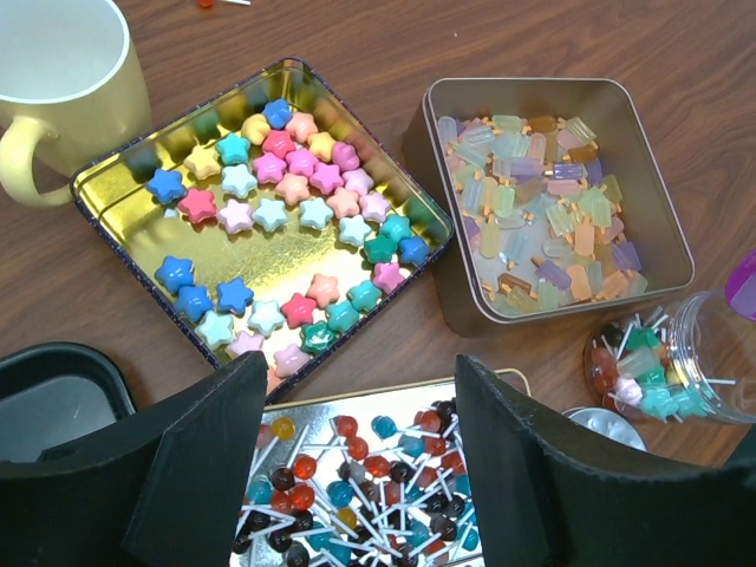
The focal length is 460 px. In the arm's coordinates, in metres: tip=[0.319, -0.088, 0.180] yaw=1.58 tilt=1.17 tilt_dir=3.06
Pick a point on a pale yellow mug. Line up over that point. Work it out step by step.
Pale yellow mug: at (59, 82)
Going straight down, the gripper lands at: (319, 401)
Error right in the image ≈ -0.154 m
Error up in the image ≈ 0.161 m
Image right, in the arm's axes = (cos(yaw), sin(yaw)) = (cos(1.58), sin(1.58)) = (-0.009, 1.000)
Image up, in the arm's axes = (-sin(yaw), cos(yaw)) = (-1.000, -0.009)
Move = error right × image right + error up × image up = -0.154 × (-0.009, 1.000) + 0.161 × (-1.000, -0.009) = (-0.160, -0.155) m
New position = tip + move = (0.319, -0.088) + (-0.160, -0.155) = (0.159, -0.243) m
Length of the move = √((-0.160)² + (-0.155)²) = 0.223 m
Lined up already (within 0.02 m)? 0.223 ≥ 0.02, so no
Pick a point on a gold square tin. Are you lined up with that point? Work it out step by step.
Gold square tin: at (113, 220)
Going straight down, the gripper lands at: (319, 401)
Error right in the image ≈ -0.136 m
Error up in the image ≈ 0.110 m
Image right, in the arm's axes = (cos(yaw), sin(yaw)) = (cos(1.58), sin(1.58)) = (-0.009, 1.000)
Image up, in the arm's axes = (-sin(yaw), cos(yaw)) = (-1.000, -0.009)
Move = error right × image right + error up × image up = -0.136 × (-0.009, 1.000) + 0.110 × (-1.000, -0.009) = (-0.109, -0.137) m
New position = tip + move = (0.319, -0.088) + (-0.109, -0.137) = (0.210, -0.225) m
Length of the move = √((-0.109)² + (-0.137)²) = 0.175 m
Lined up (within 0.02 m)? 0.175 ≥ 0.02, so no
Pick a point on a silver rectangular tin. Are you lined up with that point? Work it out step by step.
Silver rectangular tin: at (676, 242)
Going straight down, the gripper lands at: (319, 401)
Error right in the image ≈ 0.265 m
Error up in the image ≈ 0.120 m
Image right, in the arm's axes = (cos(yaw), sin(yaw)) = (cos(1.58), sin(1.58)) = (-0.009, 1.000)
Image up, in the arm's axes = (-sin(yaw), cos(yaw)) = (-1.000, -0.009)
Move = error right × image right + error up × image up = 0.265 × (-0.009, 1.000) + 0.120 × (-1.000, -0.009) = (-0.122, 0.264) m
New position = tip + move = (0.319, -0.088) + (-0.122, 0.264) = (0.197, 0.176) m
Length of the move = √((-0.122)² + 0.264²) = 0.291 m
Lined up (within 0.02 m)? 0.291 ≥ 0.02, so no
